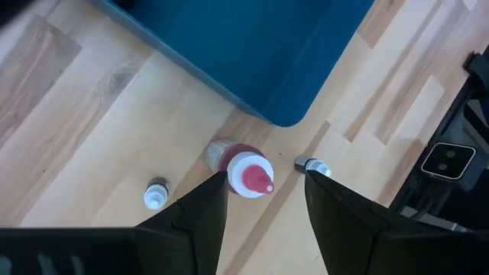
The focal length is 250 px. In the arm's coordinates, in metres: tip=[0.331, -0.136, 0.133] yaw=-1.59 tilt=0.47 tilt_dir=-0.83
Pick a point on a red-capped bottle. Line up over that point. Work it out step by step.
Red-capped bottle: pixel (246, 172)
Where the gripper would land: (239, 169)
Offset right in the image ≈ 0.003 m
Offset up in the image ≈ -0.002 m
Image right, in the arm's axes = (cos(yaw), sin(yaw)) = (cos(-1.59), sin(-1.59)) = (-0.019, -1.000)
Image up, in the arm's axes = (-sin(yaw), cos(yaw)) = (1.000, -0.019)
Move = offset right × image right + offset up × image up = 0.003 × (-0.019, -1.000) + (-0.002) × (1.000, -0.019) = (-0.002, -0.003) m
New position = tip + move = (0.331, -0.136) + (-0.002, -0.003) = (0.329, -0.139) m
Distance to move = √((-0.002)² + (-0.003)²) = 0.004 m
Lined up to begin with (within 0.02 m)? 0.004 < 0.02, so yes
